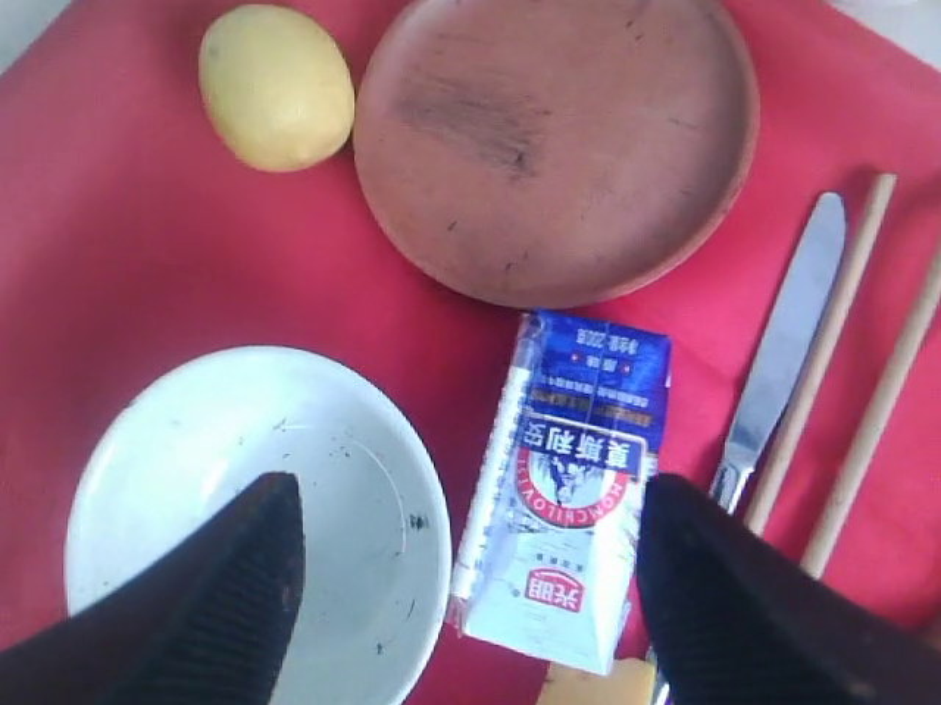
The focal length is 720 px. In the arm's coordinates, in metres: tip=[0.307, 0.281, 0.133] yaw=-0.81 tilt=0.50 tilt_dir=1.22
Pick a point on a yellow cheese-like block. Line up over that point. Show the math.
Yellow cheese-like block: at (625, 676)
Where the gripper would land: (544, 464)
Offset right in the picture ≈ 0.022 m
Offset up in the picture ≈ -0.071 m
Picture right, in the arm's axes = (cos(yaw), sin(yaw)) = (cos(-0.81), sin(-0.81)) = (0.689, -0.724)
Picture up, in the arm's axes = (-sin(yaw), cos(yaw)) = (0.724, 0.689)
Move = offset right × picture right + offset up × picture up = 0.022 × (0.689, -0.724) + (-0.071) × (0.724, 0.689) = (-0.036, -0.065) m
Target = tip + move = (0.307, 0.281) + (-0.036, -0.065) = (0.271, 0.216) m
Length of the move = √((-0.036)² + (-0.065)²) = 0.074 m
Lined up before moving (within 0.02 m)? 0.074 ≥ 0.02, so no
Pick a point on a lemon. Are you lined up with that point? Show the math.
Lemon: at (275, 84)
Where the gripper would land: (544, 464)
Offset right in the picture ≈ -0.099 m
Offset up in the picture ≈ 0.130 m
Picture right, in the arm's axes = (cos(yaw), sin(yaw)) = (cos(-0.81), sin(-0.81)) = (0.689, -0.724)
Picture up, in the arm's axes = (-sin(yaw), cos(yaw)) = (0.724, 0.689)
Move = offset right × picture right + offset up × picture up = -0.099 × (0.689, -0.724) + 0.130 × (0.724, 0.689) = (0.026, 0.161) m
Target = tip + move = (0.307, 0.281) + (0.026, 0.161) = (0.333, 0.442) m
Length of the move = √(0.026² + 0.161²) = 0.163 m
Lined up (within 0.02 m)? 0.163 ≥ 0.02, so no
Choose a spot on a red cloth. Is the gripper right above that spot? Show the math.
Red cloth: at (152, 253)
Where the gripper would land: (544, 464)
Offset right in the picture ≈ -0.170 m
Offset up in the picture ≈ 0.076 m
Picture right, in the arm's axes = (cos(yaw), sin(yaw)) = (cos(-0.81), sin(-0.81)) = (0.689, -0.724)
Picture up, in the arm's axes = (-sin(yaw), cos(yaw)) = (0.724, 0.689)
Move = offset right × picture right + offset up × picture up = -0.170 × (0.689, -0.724) + 0.076 × (0.724, 0.689) = (-0.062, 0.175) m
Target = tip + move = (0.307, 0.281) + (-0.062, 0.175) = (0.245, 0.456) m
Length of the move = √((-0.062)² + 0.175²) = 0.186 m
Lined up (within 0.02 m)? 0.186 ≥ 0.02, so no
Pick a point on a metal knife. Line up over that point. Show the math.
Metal knife: at (802, 300)
Where the gripper would land: (544, 464)
Offset right in the picture ≈ 0.084 m
Offset up in the picture ≈ 0.054 m
Picture right, in the arm's axes = (cos(yaw), sin(yaw)) = (cos(-0.81), sin(-0.81)) = (0.689, -0.724)
Picture up, in the arm's axes = (-sin(yaw), cos(yaw)) = (0.724, 0.689)
Move = offset right × picture right + offset up × picture up = 0.084 × (0.689, -0.724) + 0.054 × (0.724, 0.689) = (0.097, -0.024) m
Target = tip + move = (0.307, 0.281) + (0.097, -0.024) = (0.404, 0.257) m
Length of the move = √(0.097² + (-0.024)²) = 0.100 m
Lined up before moving (within 0.02 m)? 0.100 ≥ 0.02, so no
